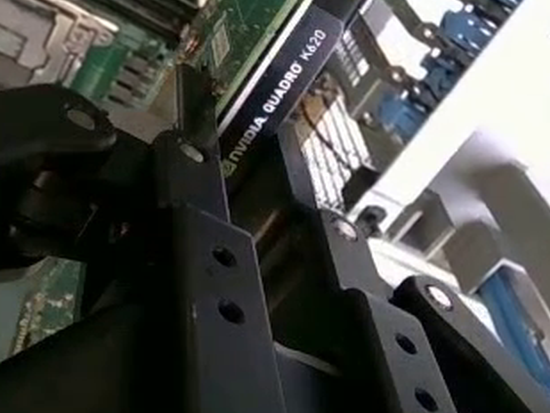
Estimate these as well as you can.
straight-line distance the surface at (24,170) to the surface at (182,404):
0.046 m.
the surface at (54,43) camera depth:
0.366 m.
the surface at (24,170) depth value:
0.096 m.
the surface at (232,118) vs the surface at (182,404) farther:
The surface at (232,118).
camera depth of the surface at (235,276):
0.088 m.
